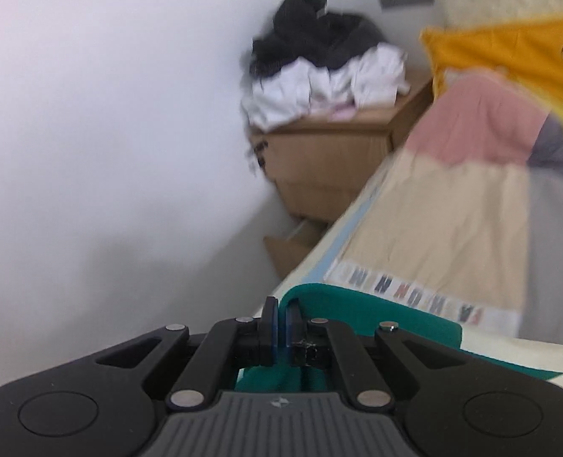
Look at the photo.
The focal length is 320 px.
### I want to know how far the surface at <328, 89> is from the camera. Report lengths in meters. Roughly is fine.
0.61 meters or so.

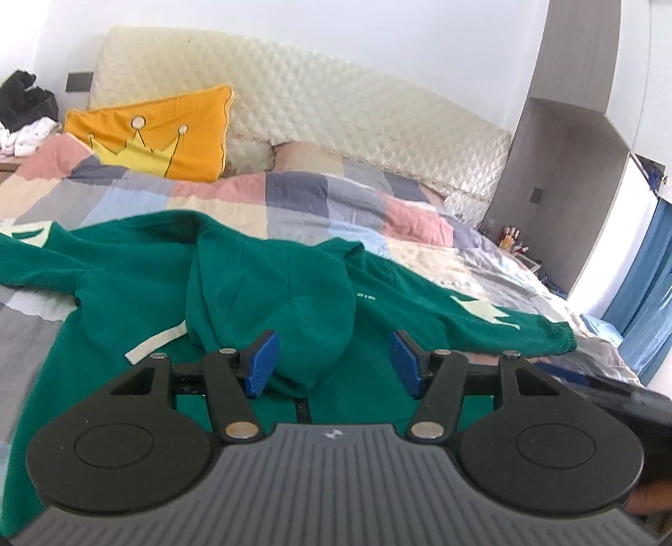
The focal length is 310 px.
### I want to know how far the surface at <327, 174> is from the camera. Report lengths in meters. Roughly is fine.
0.87 meters or so.

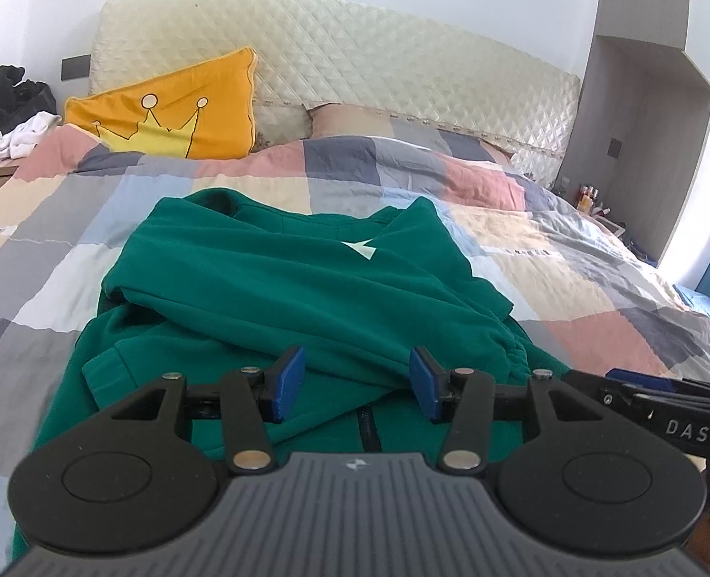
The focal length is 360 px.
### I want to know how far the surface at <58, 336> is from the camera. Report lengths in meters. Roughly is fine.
0.28 meters or so.

